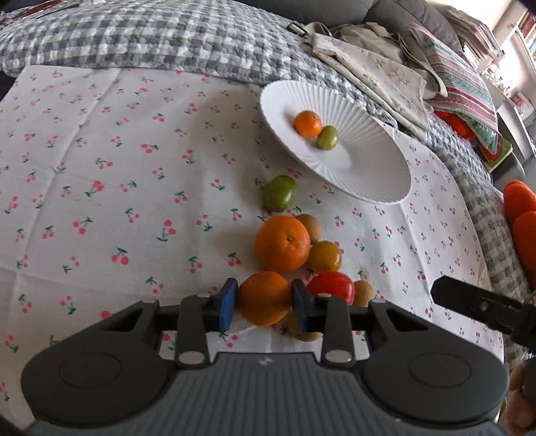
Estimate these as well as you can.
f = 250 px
Operator: Wider than 0.6 in? I mean the green fruit at x=278, y=194. Yes or no?
Robot: Yes
Operator: At what distance from the camera does the cherry-print cloth at x=133, y=177 appear, in inches?
Robot: 7.6 in
Operator: Of the grey checked blanket at x=222, y=38 and the red tomato at x=330, y=282, which sits deeper in the scene?
Robot: The grey checked blanket
